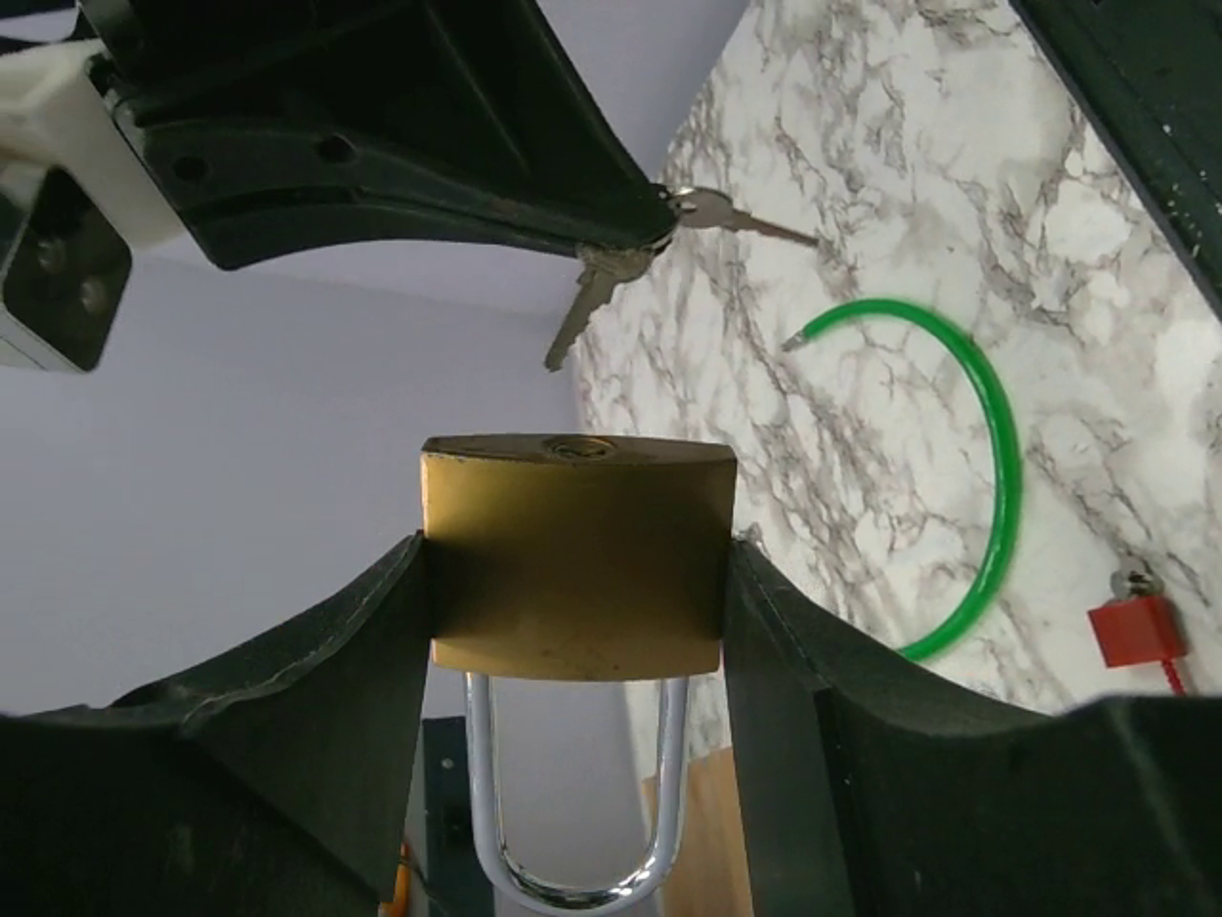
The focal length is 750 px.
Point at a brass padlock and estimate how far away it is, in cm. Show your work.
Position in the image: (579, 549)
Edges: (428, 554), (726, 561)
Size in the image = √((726 - 428)² + (561 - 554)²) = 298 px
Real size ≈ 5.4 cm
Depth = focal length · real size / size in the image = 750 · 5.4 / 298 = 13.6 cm
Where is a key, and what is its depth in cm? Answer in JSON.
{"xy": [701, 209], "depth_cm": 18.9}
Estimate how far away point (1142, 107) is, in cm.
40.2
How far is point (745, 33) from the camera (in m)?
0.766
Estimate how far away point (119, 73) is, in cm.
16.4
